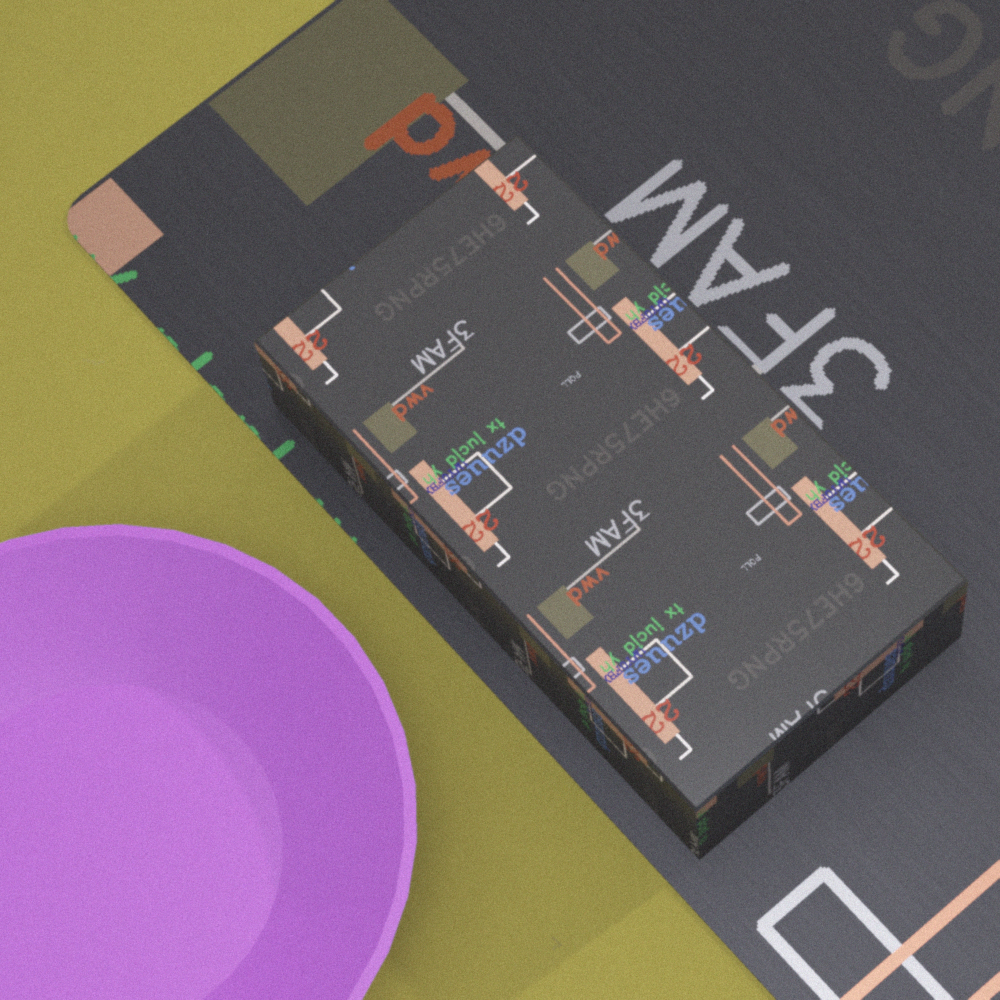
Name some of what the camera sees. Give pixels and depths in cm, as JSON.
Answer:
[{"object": "box", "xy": [613, 493], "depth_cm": 82.8}]

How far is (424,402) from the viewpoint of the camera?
0.841 metres

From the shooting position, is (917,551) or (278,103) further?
(278,103)

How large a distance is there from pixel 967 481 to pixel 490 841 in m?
0.153

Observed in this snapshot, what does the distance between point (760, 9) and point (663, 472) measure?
161mm

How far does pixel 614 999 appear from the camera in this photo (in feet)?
2.683

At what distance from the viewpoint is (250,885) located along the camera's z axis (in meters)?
0.832

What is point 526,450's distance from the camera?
0.834 metres

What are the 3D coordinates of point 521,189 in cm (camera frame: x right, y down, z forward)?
(0.5, -7.9, 86.3)

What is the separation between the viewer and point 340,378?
84.6 centimetres

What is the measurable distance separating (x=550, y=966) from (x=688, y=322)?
16.3cm

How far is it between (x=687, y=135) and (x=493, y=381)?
0.358 feet

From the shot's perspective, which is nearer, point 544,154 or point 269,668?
point 269,668

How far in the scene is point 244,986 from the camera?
81.9 cm

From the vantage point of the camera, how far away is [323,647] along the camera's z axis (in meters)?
0.837

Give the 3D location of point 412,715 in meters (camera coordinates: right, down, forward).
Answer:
(-0.022, 0.054, 0.851)

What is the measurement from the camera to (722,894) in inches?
32.50
